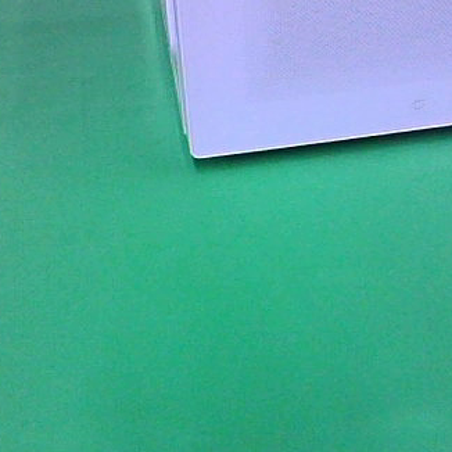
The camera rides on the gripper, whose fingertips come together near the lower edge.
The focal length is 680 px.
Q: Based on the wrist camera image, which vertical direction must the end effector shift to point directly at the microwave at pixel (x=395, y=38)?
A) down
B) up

B

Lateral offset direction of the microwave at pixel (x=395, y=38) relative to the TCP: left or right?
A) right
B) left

A

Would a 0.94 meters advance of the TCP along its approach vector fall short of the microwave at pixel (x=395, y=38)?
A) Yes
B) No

B

